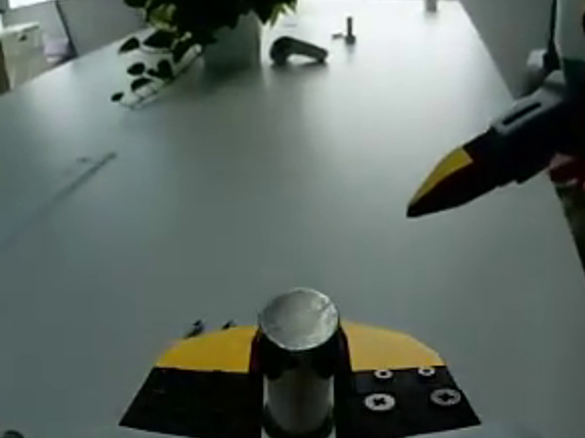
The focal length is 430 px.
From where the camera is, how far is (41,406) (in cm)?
24.7

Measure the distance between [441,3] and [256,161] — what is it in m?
1.501

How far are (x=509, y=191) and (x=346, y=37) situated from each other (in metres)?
0.739

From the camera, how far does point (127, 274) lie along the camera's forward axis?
14.39 inches

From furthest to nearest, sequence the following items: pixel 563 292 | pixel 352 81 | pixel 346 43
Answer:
pixel 346 43, pixel 352 81, pixel 563 292

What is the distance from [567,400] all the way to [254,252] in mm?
286

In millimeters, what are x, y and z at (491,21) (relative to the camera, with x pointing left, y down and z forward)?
(-1135, -1070, 2026)

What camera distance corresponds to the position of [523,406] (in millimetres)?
232

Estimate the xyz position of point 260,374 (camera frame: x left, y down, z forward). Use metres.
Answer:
(0.008, 0.039, 0.102)

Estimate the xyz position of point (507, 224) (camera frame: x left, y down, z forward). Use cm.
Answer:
(-21.1, 1.2, 38.4)

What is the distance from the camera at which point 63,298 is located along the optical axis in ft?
1.108

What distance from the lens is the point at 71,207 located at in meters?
0.457

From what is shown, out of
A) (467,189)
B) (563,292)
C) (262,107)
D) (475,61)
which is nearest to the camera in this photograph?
(467,189)

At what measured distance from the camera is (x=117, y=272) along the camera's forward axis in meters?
0.368

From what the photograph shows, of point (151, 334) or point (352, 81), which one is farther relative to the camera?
point (352, 81)

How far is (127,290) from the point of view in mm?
348

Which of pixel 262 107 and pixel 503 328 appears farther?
pixel 262 107

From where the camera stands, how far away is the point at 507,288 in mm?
319

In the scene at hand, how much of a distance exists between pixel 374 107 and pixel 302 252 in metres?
0.358

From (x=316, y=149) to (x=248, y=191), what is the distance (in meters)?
0.121

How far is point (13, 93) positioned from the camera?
0.893 meters

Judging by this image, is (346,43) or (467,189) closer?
(467,189)

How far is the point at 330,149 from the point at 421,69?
15.77 inches
